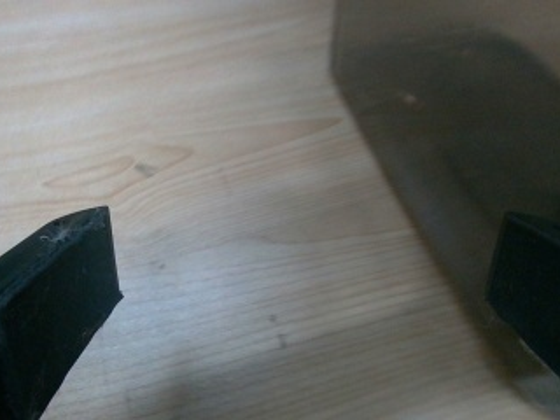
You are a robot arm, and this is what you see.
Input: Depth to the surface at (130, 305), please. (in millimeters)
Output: 131
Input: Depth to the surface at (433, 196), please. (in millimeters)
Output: 165
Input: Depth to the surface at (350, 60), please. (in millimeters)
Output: 210
